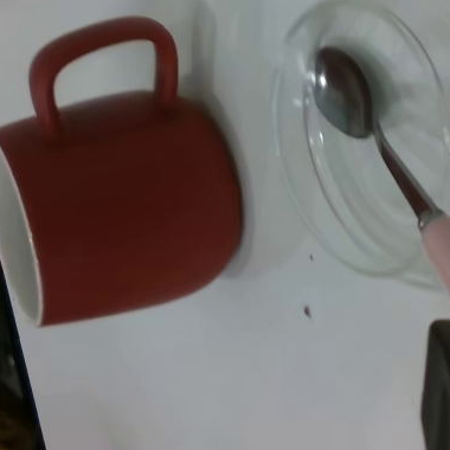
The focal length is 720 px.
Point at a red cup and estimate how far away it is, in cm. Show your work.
Position in the image: (113, 191)
Endpoints: (72, 33), (140, 307)
Span in pixels = √((140 - 72)² + (307 - 33)²) = 282 px
Actual span ≈ 11.1 cm
Distance = focal length × actual span / span in pixels = 720 × 11.1 / 282 = 28.3 cm
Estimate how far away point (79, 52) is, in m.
0.27
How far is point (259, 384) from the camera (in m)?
0.33
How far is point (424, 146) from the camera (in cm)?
20.2
